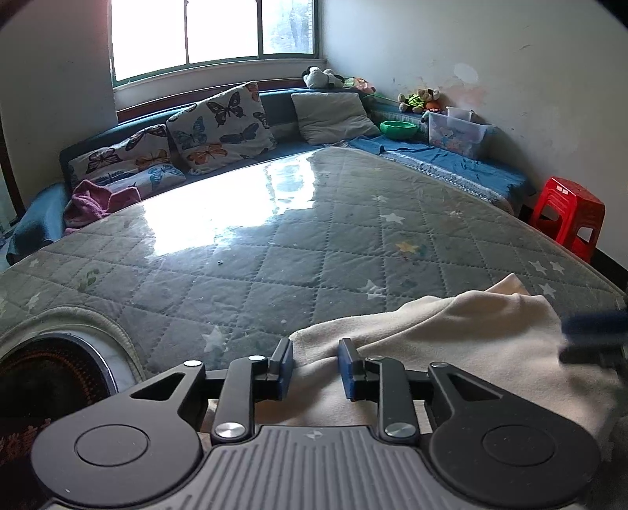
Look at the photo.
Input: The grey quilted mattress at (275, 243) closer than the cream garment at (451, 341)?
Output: no
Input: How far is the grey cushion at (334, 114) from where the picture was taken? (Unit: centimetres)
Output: approx. 185.3 centimetres
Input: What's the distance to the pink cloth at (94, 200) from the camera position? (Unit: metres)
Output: approx. 0.973 metres
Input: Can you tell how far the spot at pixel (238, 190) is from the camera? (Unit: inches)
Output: approx. 15.6 inches
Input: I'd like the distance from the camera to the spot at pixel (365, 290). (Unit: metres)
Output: approx. 0.234 metres
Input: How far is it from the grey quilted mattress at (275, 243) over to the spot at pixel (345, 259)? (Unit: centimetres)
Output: approx. 7.2 centimetres
